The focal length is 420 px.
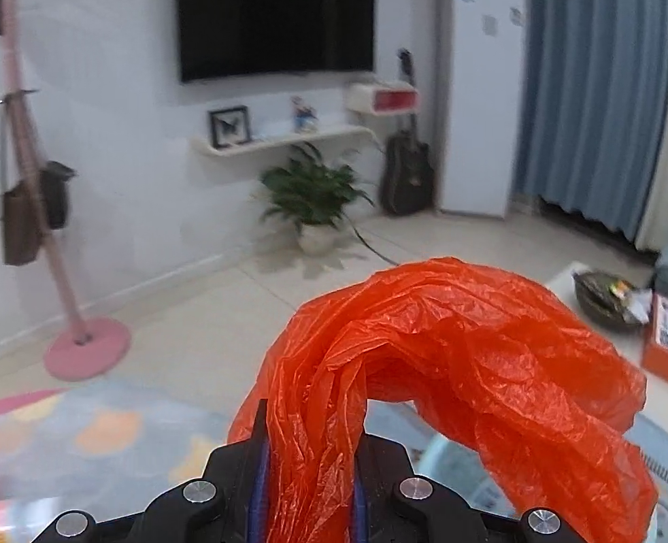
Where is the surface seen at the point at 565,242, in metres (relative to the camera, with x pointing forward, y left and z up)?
(2.409, -1.492, 0.212)

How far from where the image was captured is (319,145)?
2.117 metres

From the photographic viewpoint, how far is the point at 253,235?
2.052m

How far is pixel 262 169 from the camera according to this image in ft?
6.392

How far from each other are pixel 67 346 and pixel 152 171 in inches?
31.39

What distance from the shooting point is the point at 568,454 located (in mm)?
95

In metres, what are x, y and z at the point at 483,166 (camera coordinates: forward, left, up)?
(2.437, -0.930, 0.662)

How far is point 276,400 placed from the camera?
0.313 feet

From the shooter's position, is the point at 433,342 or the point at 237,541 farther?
the point at 433,342

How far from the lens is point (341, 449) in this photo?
3.48 inches

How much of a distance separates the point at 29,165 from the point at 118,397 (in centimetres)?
116.1

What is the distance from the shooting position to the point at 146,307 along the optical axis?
1695 mm

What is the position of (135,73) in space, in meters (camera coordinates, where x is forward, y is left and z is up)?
(1.377, 0.755, 0.794)

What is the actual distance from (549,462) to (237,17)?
1.836 meters

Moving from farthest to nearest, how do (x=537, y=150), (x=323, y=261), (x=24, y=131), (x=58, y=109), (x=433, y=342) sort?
(x=537, y=150) > (x=323, y=261) > (x=58, y=109) > (x=24, y=131) > (x=433, y=342)

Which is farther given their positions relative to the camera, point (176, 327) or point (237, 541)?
point (176, 327)

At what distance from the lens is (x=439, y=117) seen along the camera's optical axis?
2.513 meters

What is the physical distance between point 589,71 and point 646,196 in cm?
82.9

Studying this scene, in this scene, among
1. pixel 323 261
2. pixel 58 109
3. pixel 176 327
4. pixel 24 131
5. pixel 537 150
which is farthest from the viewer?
pixel 537 150

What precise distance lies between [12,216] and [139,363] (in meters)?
0.703

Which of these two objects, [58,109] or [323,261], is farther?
[323,261]

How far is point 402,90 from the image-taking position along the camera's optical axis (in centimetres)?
216.5

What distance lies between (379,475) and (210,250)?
76.45 inches
